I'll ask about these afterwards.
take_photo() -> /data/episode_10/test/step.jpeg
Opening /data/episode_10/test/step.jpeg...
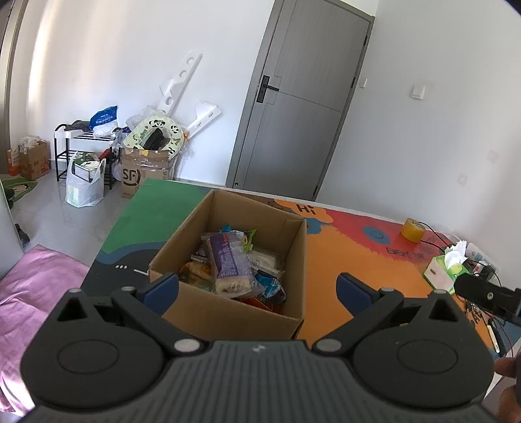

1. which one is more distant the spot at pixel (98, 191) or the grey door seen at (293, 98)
The grey door seen at (293, 98)
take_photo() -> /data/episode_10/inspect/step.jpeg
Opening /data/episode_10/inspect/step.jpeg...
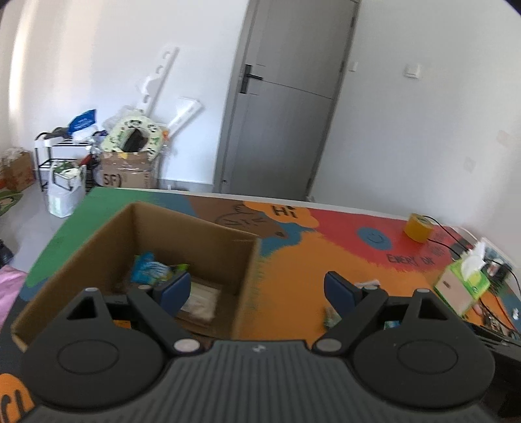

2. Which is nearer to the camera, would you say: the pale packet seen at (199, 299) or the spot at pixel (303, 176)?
The pale packet seen at (199, 299)
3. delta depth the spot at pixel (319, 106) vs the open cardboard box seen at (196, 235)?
150 cm
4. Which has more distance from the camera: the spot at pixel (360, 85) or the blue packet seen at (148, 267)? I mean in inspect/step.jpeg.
The spot at pixel (360, 85)
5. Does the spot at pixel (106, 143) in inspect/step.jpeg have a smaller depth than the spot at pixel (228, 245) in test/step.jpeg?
No
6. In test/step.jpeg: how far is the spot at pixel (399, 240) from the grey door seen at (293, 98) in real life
154 cm
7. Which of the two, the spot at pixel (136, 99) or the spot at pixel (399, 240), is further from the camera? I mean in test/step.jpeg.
The spot at pixel (136, 99)
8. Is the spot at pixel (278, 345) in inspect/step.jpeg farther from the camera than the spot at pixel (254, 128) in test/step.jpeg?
No
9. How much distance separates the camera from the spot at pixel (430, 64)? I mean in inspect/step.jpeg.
78 cm
